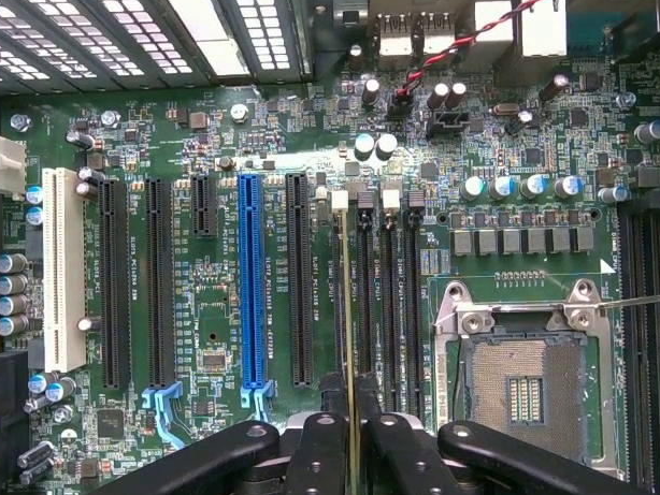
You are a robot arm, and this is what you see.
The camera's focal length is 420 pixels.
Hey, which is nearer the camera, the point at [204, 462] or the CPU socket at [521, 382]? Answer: point at [204, 462]
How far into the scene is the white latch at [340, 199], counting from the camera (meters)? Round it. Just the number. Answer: 0.17
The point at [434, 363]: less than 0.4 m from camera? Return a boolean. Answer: true
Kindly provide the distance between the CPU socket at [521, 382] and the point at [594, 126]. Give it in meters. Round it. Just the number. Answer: 0.12
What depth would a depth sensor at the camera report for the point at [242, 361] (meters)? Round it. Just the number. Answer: 0.18
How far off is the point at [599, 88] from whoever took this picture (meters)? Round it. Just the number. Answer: 0.19
